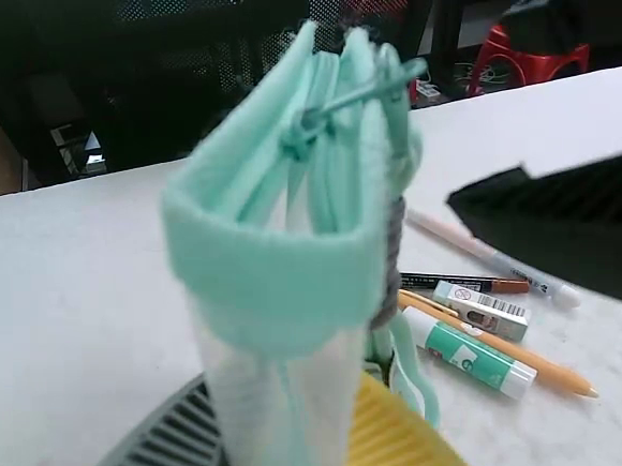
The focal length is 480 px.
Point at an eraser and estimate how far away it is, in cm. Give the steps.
Position in the image: (482, 307)
Edges: (474, 324), (486, 294)
Apparent size = √((486 - 474)² + (324 - 294)²) = 32 px
Real size ≈ 2.0 cm
Depth = focal length × real size / apparent size = 480 × 2.0 / 32 = 30.0 cm
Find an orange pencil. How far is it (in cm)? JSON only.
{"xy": [553, 374], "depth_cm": 26.8}
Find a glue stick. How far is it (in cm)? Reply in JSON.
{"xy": [465, 355], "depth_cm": 27.4}
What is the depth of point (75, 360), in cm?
30.4
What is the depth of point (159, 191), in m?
0.44
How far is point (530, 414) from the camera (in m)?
0.26
